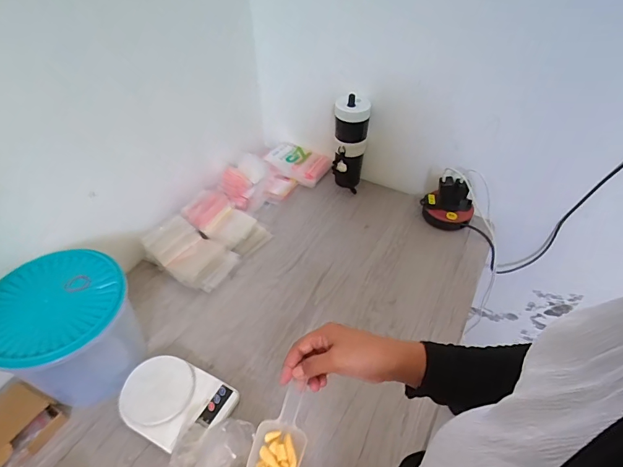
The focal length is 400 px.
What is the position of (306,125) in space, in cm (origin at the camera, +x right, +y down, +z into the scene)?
(-1.3, -29.6, 109.7)

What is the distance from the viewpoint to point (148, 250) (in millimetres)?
855

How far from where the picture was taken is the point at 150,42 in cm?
90.9

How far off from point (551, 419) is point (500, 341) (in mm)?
1129

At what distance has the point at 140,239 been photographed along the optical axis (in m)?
0.854

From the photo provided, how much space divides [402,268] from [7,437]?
2.503 ft

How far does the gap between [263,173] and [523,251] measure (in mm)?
733

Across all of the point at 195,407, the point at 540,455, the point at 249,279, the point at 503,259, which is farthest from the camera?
the point at 503,259

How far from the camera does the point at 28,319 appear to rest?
1.895 feet

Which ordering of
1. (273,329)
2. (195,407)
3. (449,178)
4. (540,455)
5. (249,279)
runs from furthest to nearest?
(449,178), (249,279), (273,329), (195,407), (540,455)

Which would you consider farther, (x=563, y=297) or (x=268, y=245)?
(x=563, y=297)

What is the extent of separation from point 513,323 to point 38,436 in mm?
1240

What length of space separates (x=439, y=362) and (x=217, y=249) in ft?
1.827

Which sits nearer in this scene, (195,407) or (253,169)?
(195,407)

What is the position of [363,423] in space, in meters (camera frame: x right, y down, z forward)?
(0.086, 0.315, 0.650)

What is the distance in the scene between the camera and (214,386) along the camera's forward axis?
26.83 inches

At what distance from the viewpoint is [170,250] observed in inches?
33.84

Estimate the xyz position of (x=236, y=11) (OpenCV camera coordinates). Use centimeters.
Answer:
(-15.3, -45.0, 82.2)

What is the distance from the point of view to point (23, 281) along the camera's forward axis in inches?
24.72

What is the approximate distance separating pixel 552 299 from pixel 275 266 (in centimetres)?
82.0

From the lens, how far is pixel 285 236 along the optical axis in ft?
3.110

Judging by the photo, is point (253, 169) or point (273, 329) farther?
point (253, 169)

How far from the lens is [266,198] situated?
1.033 m
